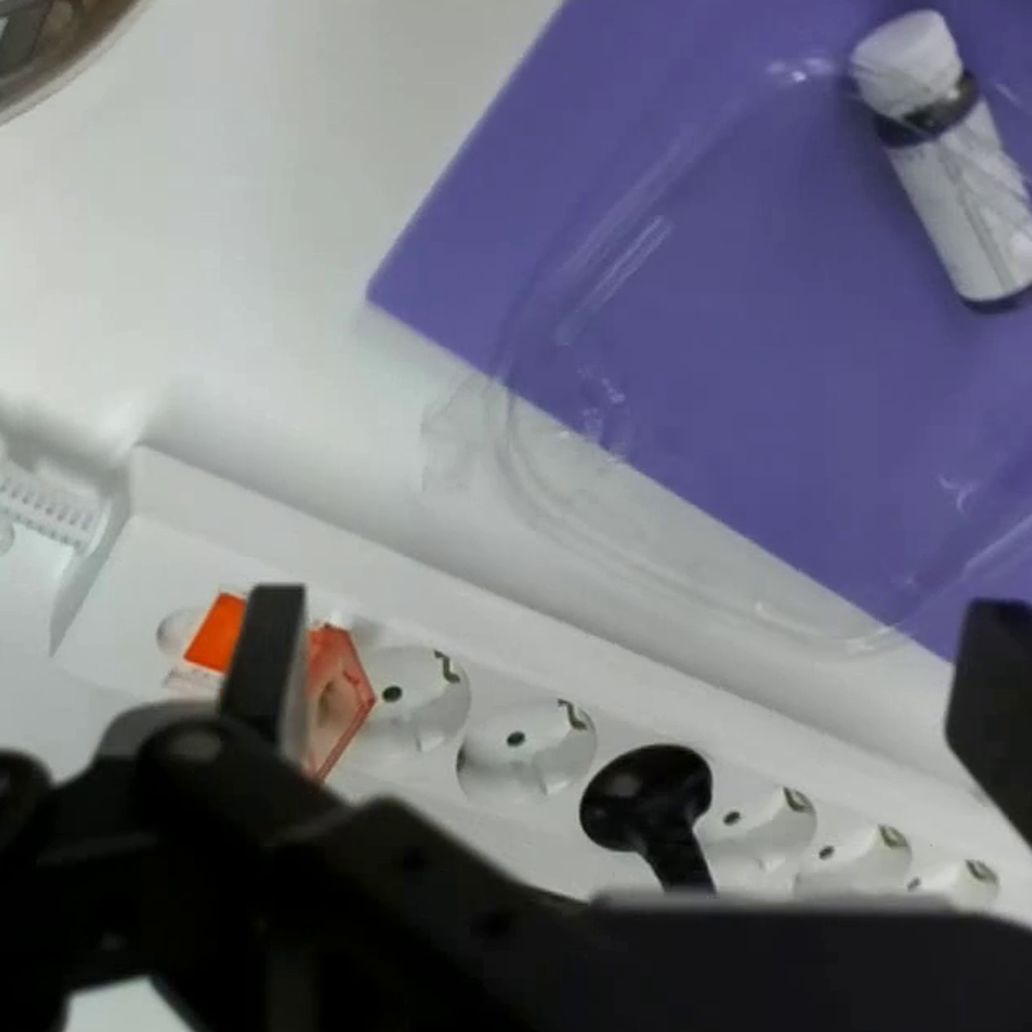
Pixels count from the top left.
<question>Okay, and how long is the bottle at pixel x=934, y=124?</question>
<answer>8.1 cm.</answer>
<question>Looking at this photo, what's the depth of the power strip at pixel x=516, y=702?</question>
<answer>32.6 cm.</answer>
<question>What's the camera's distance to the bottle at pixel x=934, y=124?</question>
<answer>28.4 cm.</answer>
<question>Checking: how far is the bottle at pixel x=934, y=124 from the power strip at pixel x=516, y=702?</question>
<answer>17.7 cm.</answer>
